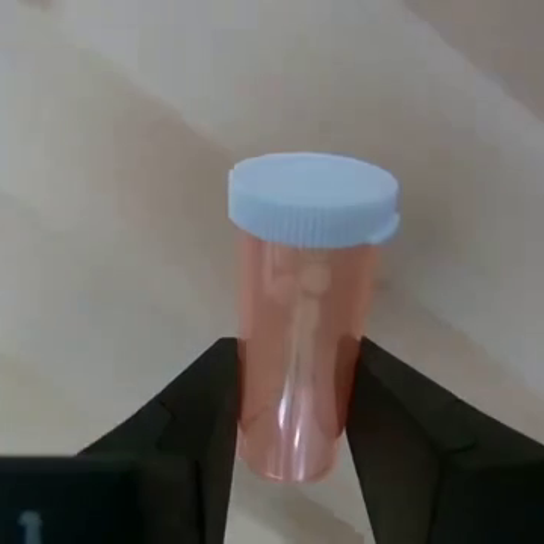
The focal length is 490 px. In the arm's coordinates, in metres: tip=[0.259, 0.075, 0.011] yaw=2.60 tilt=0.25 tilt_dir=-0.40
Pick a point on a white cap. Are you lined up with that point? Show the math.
White cap: pixel (313, 200)
Going straight down, the gripper lands at: (285, 358)
Error right in the image ≈ 0.007 m
Error up in the image ≈ 0.041 m
Image right, in the arm's axes = (cos(yaw), sin(yaw)) = (cos(2.60), sin(2.60)) = (-0.857, 0.516)
Image up, in the arm's axes = (-sin(yaw), cos(yaw)) = (-0.516, -0.857)
Move = error right × image right + error up × image up = 0.007 × (-0.857, 0.516) + 0.041 × (-0.516, -0.857) = (-0.027, -0.032) m
Target = tip + move = (0.259, 0.075) + (-0.027, -0.032) = (0.232, 0.043) m
Length of the move = √((-0.027)² + (-0.032)²) = 0.042 m
Lined up (within 0.02 m)? 0.042 ≥ 0.02, so no
